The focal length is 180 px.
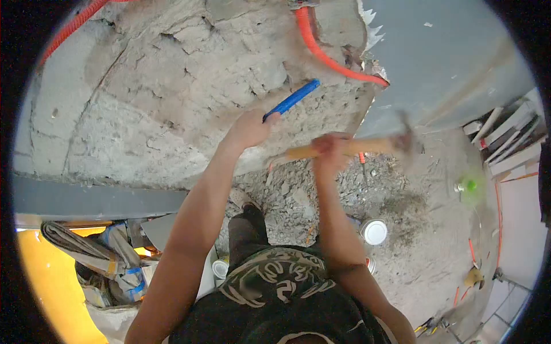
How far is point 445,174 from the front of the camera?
3.924 feet

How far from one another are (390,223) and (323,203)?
121.8cm

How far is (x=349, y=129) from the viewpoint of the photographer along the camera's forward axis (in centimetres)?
92.8

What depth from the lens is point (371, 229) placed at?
109.4 centimetres

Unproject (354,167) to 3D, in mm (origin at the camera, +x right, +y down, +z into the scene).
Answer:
(543, -115, 1299)

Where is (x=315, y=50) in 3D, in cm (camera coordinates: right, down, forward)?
(6.5, -28.0, 29.3)

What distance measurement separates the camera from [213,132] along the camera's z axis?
2.091 feet

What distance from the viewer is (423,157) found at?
1.224m

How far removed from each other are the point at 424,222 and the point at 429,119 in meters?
0.924

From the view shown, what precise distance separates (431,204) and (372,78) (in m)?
1.425

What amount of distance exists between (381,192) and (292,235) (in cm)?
80.5

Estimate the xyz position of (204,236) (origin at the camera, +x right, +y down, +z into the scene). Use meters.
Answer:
(-0.150, 0.102, 0.294)

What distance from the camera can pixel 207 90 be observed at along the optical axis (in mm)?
385

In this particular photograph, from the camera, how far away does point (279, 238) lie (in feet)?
4.664

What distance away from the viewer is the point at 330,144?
366 millimetres

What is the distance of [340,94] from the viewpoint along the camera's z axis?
22.56 inches
